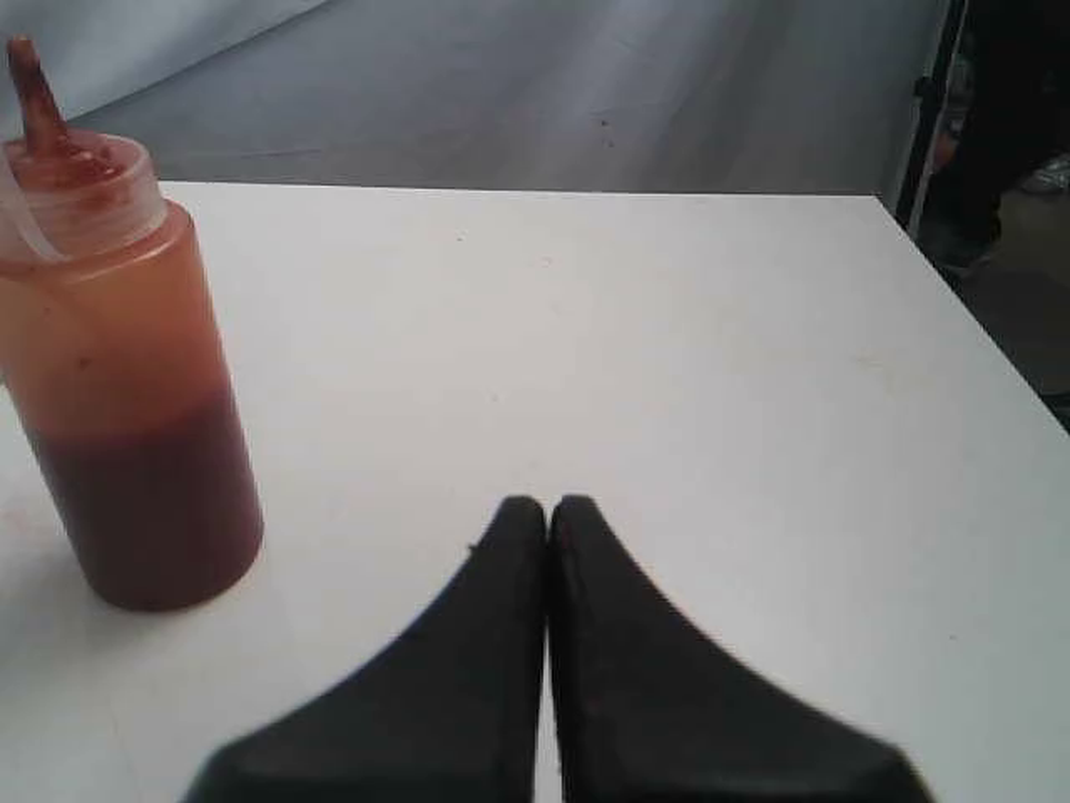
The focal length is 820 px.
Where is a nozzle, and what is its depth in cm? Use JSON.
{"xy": [42, 124], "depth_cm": 24.9}
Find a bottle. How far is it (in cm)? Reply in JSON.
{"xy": [112, 367], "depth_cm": 27.0}
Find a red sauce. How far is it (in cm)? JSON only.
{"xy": [157, 506], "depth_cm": 31.3}
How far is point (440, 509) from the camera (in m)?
0.405
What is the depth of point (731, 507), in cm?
41.3
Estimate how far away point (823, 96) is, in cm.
134.0
